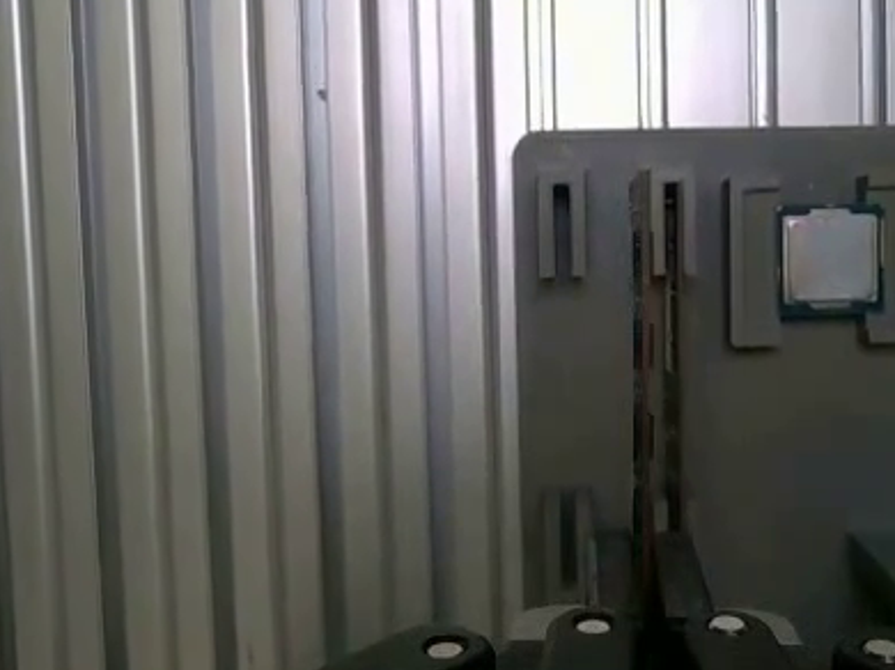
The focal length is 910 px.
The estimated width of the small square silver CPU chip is 1.3 in.
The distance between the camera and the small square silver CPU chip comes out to 11.9 in.
